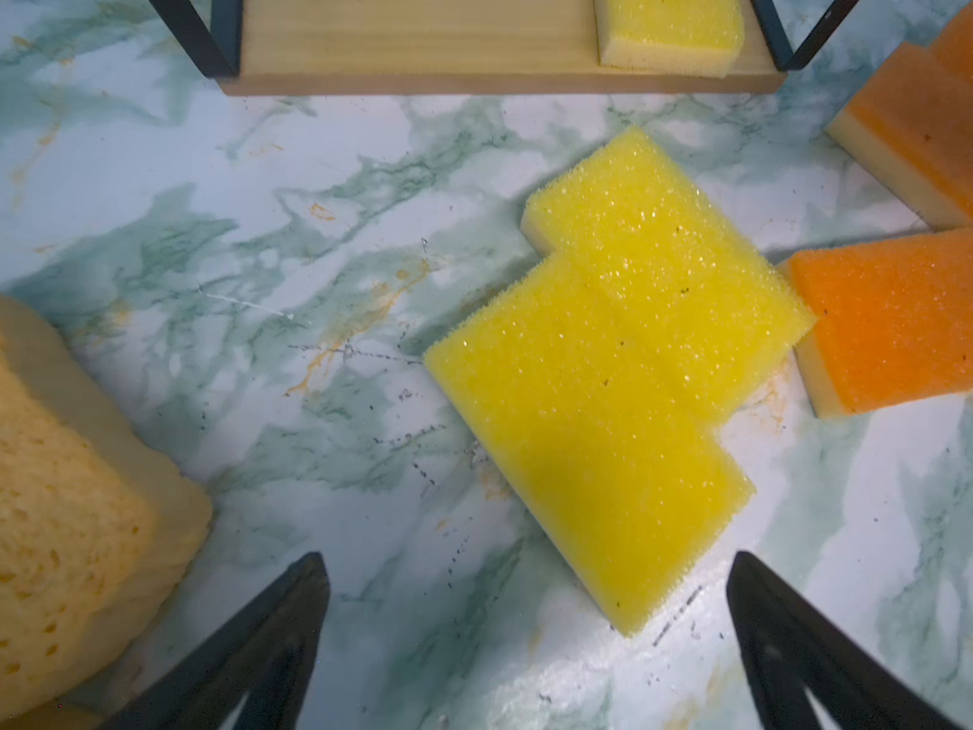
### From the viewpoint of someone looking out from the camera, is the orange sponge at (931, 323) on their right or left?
right

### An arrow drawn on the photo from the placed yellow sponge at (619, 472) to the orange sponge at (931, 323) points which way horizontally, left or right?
right

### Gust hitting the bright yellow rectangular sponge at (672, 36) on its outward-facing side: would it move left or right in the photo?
left

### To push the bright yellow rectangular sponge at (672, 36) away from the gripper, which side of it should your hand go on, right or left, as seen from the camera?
left

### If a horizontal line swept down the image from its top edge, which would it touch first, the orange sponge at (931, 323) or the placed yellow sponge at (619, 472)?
the orange sponge

